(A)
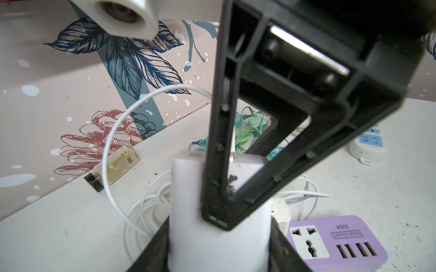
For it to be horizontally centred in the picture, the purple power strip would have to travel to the left.
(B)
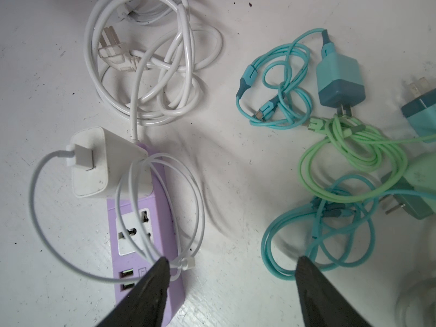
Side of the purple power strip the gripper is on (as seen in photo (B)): right
